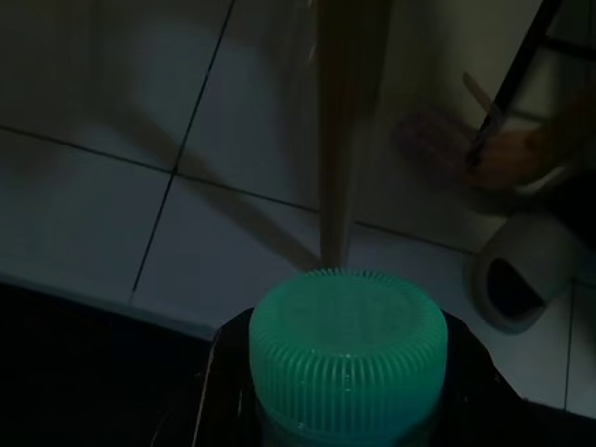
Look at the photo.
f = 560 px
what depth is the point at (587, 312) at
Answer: 25.5 inches.
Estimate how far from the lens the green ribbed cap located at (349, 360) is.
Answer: 2.6 inches.
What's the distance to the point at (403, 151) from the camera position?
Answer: 27.2 inches.
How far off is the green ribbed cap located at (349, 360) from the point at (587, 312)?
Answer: 26.6 inches.
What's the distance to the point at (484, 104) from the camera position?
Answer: 28.7 inches.
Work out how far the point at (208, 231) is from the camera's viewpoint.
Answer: 24.5 inches.
